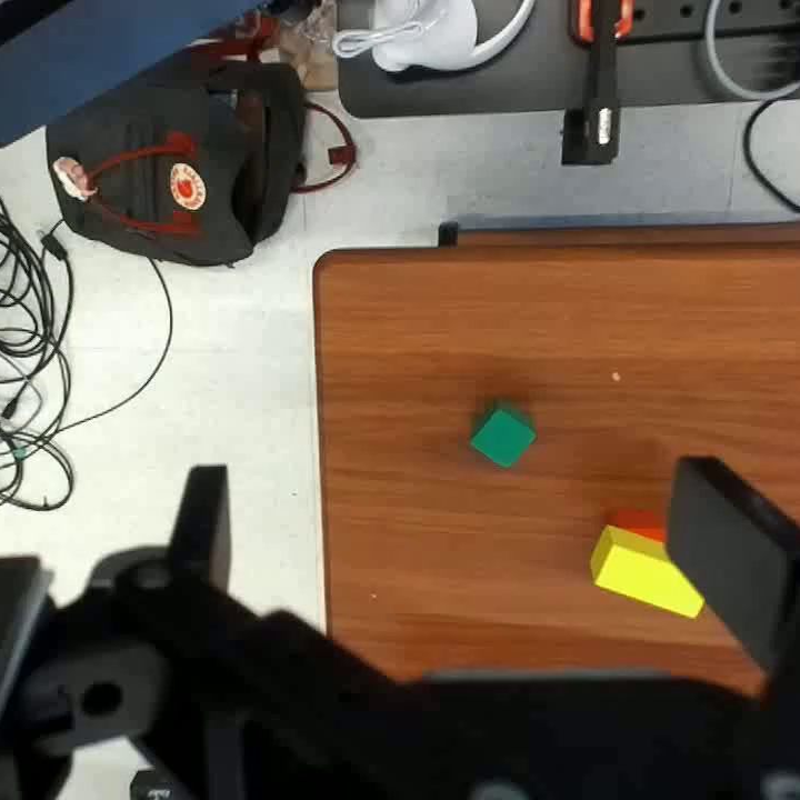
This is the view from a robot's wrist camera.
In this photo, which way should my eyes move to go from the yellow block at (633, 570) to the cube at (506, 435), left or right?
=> left
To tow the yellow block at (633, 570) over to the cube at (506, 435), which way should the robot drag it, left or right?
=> left
